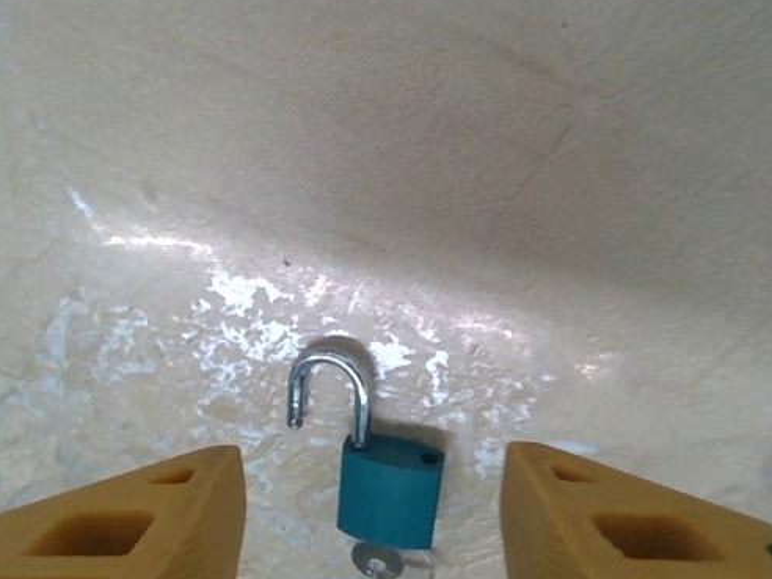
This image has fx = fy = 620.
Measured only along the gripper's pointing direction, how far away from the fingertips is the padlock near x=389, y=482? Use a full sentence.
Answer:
For the fingertips to be even with the padlock near x=389, y=482, the arm must advance 4 cm.
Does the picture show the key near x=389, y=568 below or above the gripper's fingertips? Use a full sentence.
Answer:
In the picture, the key near x=389, y=568 is below the gripper's fingertips.
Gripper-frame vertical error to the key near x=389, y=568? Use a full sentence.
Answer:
In the end effector's frame, the vertical correction needed to align with the key near x=389, y=568 is 7 cm down.
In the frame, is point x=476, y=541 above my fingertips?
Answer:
No.
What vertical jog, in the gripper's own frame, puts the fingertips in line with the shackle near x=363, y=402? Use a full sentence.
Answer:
For the arm to point straight at the shackle near x=363, y=402, its up/down shift in the gripper's own frame is 3 cm down.
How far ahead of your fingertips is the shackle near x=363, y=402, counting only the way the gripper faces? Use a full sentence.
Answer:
Depth-wise, along the approach, the shackle near x=363, y=402 lies in front of the fingers by 5 cm.
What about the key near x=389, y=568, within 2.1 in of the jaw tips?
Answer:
No
